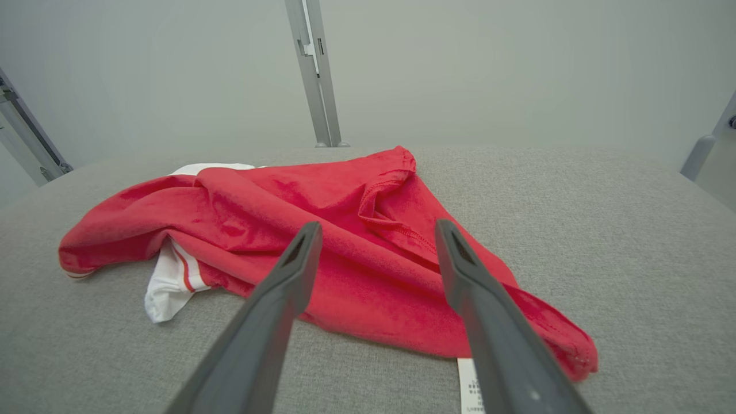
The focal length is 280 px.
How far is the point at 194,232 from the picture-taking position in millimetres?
238

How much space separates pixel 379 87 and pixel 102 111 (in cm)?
91.2

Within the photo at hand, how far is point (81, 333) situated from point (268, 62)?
0.699 metres

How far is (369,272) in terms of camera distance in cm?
21.8

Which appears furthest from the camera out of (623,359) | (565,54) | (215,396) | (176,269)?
(565,54)

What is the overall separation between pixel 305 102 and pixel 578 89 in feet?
2.250

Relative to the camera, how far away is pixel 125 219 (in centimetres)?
24.0

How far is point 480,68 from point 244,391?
77.0 centimetres

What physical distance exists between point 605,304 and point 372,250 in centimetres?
17.6

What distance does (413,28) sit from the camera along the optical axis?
0.639 meters

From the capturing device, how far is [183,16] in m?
0.690

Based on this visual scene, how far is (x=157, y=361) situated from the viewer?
0.198m

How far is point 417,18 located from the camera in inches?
24.62

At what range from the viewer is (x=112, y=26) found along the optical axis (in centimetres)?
72.4

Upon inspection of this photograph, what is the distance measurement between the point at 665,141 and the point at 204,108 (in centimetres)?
126.5

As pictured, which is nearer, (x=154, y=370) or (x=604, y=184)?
(x=154, y=370)

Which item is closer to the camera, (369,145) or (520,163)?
(520,163)

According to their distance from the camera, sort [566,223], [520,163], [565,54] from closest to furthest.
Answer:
[566,223]
[520,163]
[565,54]

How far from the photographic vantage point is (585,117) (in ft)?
2.280

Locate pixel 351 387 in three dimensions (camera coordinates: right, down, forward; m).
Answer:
(-0.010, 0.114, 0.177)

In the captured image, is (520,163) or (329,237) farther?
(520,163)

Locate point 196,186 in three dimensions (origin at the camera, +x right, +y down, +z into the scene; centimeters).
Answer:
(-16.7, -2.0, 27.3)

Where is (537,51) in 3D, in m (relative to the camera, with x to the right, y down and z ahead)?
(0.384, -0.352, 0.629)
